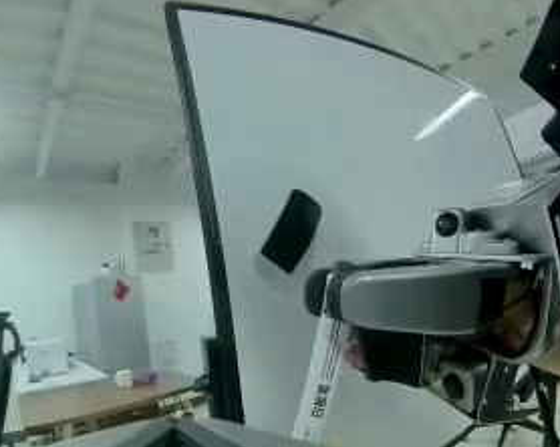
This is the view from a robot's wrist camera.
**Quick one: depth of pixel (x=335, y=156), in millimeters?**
about 543 millimeters

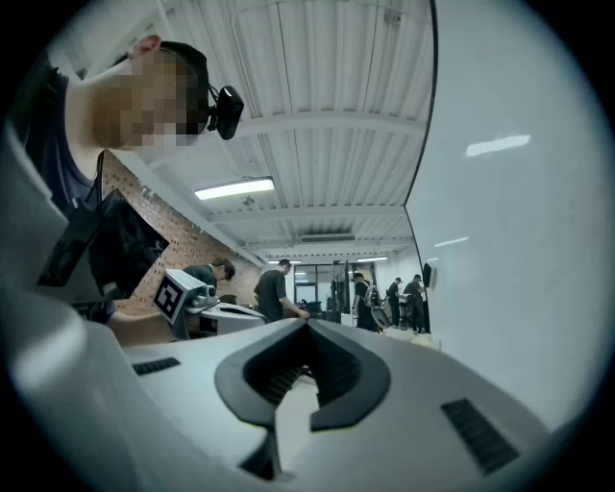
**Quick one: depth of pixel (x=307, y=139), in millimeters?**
about 1566 millimeters

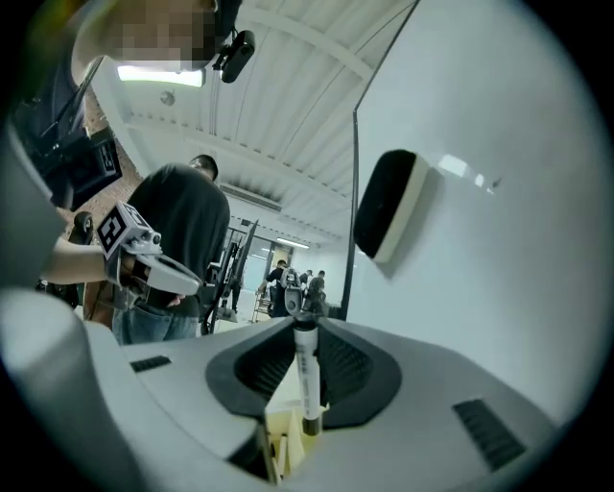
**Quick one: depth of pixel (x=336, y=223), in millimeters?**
about 3994 millimeters

